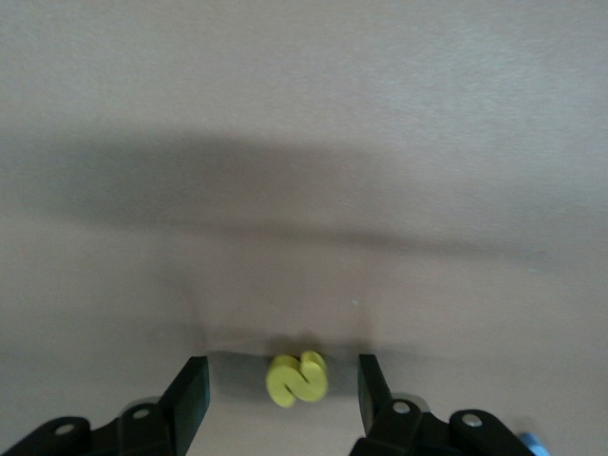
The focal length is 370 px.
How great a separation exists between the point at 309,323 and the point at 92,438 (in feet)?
0.265

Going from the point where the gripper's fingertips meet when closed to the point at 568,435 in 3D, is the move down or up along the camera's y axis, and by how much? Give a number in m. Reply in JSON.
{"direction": "down", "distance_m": 0.028}

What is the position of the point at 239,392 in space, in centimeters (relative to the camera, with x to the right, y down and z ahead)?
(-2.9, 7.1, 16.1)

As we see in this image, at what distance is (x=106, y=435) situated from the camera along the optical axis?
10.8 cm

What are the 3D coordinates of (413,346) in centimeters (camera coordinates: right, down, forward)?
(4.4, 4.7, 15.3)

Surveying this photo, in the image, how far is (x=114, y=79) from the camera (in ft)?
0.415

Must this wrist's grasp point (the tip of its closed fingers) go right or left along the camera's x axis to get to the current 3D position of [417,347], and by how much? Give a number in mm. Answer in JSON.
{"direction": "right", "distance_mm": 56}

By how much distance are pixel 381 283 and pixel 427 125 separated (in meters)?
0.061

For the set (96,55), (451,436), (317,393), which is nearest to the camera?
(451,436)

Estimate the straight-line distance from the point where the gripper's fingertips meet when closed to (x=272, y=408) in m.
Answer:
0.017

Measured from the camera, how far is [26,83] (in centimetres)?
12.7

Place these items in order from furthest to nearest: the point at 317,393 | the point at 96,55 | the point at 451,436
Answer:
1. the point at 317,393
2. the point at 96,55
3. the point at 451,436

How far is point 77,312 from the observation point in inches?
5.97

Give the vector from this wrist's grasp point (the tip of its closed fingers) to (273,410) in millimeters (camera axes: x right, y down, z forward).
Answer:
(-5, 17, -1)

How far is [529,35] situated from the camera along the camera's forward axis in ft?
0.395

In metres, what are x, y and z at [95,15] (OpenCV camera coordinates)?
(-0.070, -0.072, 0.121)

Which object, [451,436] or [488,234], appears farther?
[488,234]

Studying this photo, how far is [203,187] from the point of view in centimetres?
13.6

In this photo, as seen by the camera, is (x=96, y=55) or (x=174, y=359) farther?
(x=174, y=359)

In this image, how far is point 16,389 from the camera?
0.163 meters

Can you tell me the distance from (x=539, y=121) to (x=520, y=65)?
2.0 cm

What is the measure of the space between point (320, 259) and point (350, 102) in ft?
0.193

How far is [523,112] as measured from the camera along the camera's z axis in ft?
0.416

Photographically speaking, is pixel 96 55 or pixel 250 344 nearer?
pixel 96 55

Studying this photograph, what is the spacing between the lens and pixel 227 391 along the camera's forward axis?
0.528ft

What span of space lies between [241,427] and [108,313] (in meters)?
0.077

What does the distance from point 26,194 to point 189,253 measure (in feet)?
0.213
